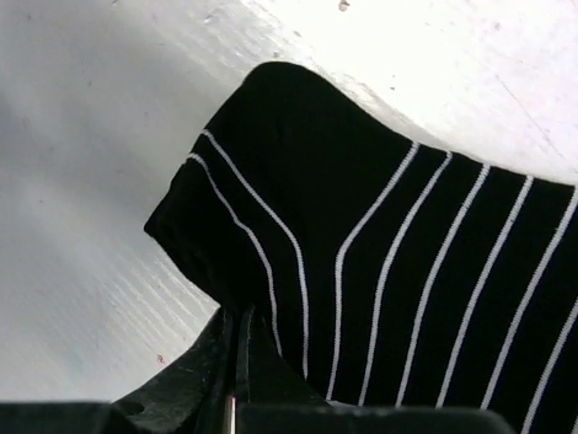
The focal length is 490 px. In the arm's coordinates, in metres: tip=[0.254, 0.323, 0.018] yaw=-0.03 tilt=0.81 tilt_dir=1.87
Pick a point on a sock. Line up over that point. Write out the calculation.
Sock: pixel (415, 274)
Spot straight below the gripper: (249, 313)
Offset right in the image ~ 0.050 m
Offset up in the image ~ 0.018 m
Image right, in the arm's axes = (cos(yaw), sin(yaw)) = (cos(-0.03), sin(-0.03)) = (1.000, -0.030)
Image up, in the arm's axes = (-sin(yaw), cos(yaw)) = (0.030, 1.000)
Move = offset right * image right + offset up * image up = 0.050 * (1.000, -0.030) + 0.018 * (0.030, 1.000) = (0.051, 0.016) m
Goal = tip + move = (0.254, 0.323) + (0.051, 0.016) = (0.305, 0.339) m
Length of the move = sqrt(0.051**2 + 0.016**2) = 0.053 m
Lined up before moving (within 0.02 m)? 0.053 >= 0.02, so no
